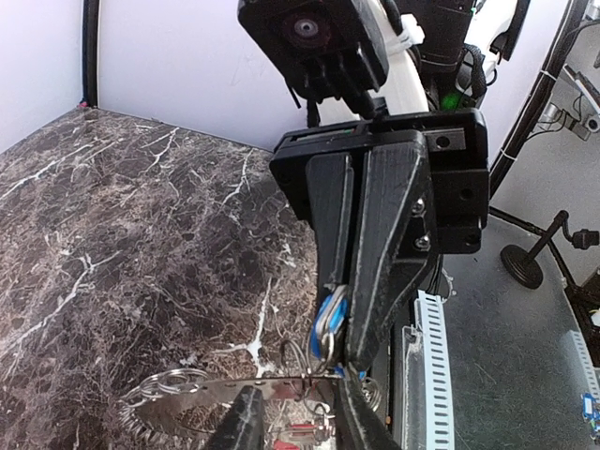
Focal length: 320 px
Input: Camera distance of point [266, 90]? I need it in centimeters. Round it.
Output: Approximately 64 centimeters.
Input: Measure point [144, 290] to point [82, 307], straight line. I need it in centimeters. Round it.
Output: About 8 centimeters apart.
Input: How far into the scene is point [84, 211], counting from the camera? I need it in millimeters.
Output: It's roughly 398 millimeters from the lens.
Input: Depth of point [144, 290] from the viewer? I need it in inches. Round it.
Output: Looks like 13 inches.
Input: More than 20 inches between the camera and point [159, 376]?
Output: No.
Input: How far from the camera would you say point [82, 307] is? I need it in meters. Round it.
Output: Depth: 0.30 meters.
